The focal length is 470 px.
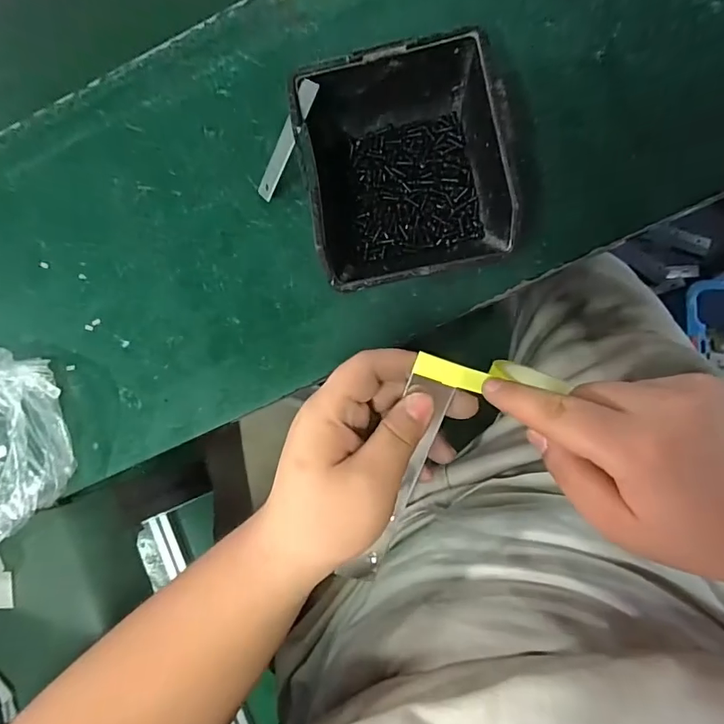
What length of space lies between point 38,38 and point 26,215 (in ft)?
2.830

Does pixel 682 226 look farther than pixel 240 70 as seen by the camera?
Yes

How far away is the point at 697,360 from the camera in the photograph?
1.450 feet

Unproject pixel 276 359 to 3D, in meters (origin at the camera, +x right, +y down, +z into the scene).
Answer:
(-0.060, -0.002, 0.334)

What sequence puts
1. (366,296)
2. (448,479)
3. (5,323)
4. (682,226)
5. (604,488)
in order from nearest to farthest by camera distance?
1. (604,488)
2. (366,296)
3. (5,323)
4. (448,479)
5. (682,226)

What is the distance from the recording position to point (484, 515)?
363 mm

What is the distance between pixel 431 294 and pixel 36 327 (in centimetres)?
29.8

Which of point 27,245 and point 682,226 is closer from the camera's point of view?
point 27,245

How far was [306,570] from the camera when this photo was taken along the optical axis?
24.1 cm

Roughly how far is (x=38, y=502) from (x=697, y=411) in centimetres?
39.4

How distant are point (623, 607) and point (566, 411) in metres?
0.145

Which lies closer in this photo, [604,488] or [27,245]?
[604,488]

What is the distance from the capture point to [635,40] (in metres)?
0.327

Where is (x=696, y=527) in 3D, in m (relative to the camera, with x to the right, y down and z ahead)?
(0.136, 0.067, 0.192)

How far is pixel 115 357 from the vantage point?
13.73 inches

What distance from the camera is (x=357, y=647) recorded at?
314 millimetres

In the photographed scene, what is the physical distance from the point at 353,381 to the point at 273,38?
0.925 feet

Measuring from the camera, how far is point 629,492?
0.202 meters

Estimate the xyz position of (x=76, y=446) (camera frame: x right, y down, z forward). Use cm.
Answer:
(-20.9, 6.2, 34.6)

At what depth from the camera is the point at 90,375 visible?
349mm

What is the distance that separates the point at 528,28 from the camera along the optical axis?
335 millimetres

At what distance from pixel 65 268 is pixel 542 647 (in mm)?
409

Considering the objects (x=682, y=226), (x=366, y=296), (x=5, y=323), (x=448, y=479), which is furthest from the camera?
(x=682, y=226)
